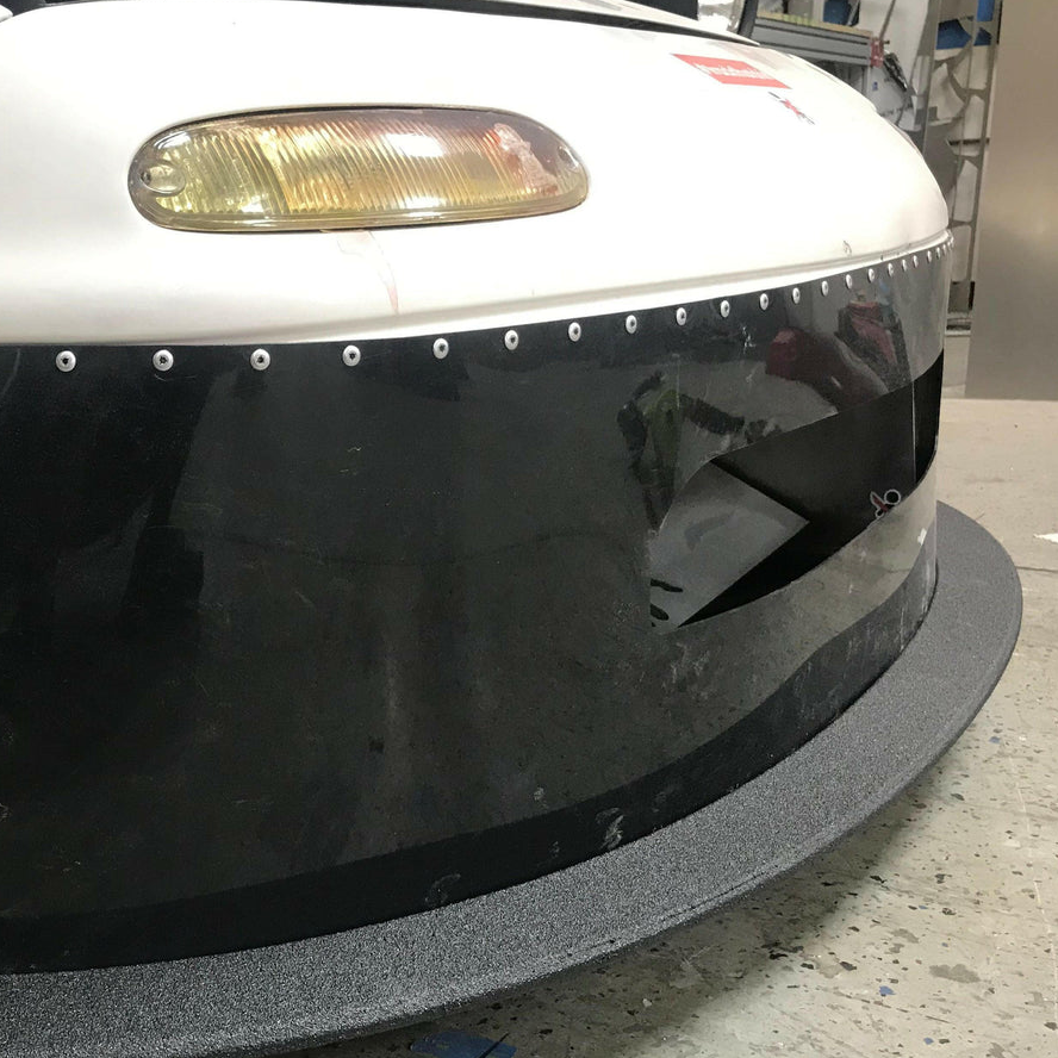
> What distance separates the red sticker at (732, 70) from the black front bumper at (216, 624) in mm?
Approximately 512 mm.
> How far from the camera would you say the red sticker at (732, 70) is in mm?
Approximately 1053 mm.
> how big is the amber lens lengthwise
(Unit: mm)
Approximately 212 mm.
